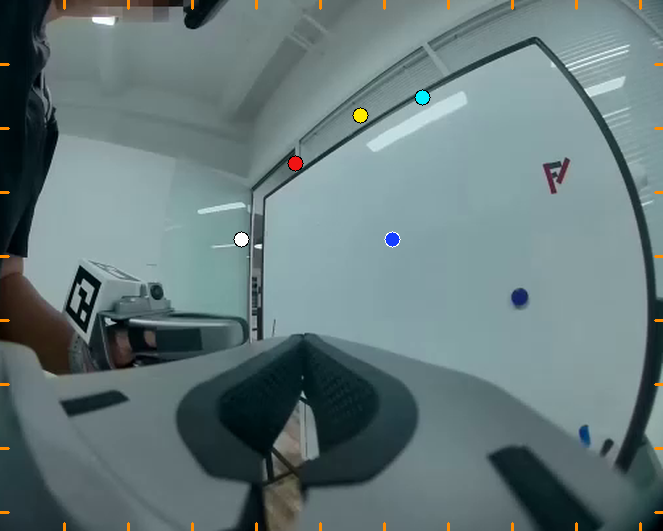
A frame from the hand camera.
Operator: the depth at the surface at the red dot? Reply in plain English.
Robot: 142.5 cm, roughly.
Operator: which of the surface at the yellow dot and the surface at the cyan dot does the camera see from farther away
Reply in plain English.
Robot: I think the surface at the yellow dot.
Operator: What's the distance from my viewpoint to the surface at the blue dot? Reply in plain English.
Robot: 49.4 cm or so.
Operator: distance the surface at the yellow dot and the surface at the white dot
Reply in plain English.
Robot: Around 155.6 cm.
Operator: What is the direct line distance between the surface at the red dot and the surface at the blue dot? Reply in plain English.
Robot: About 126.5 cm.
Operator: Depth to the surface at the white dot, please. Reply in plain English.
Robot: 188.4 cm or so.
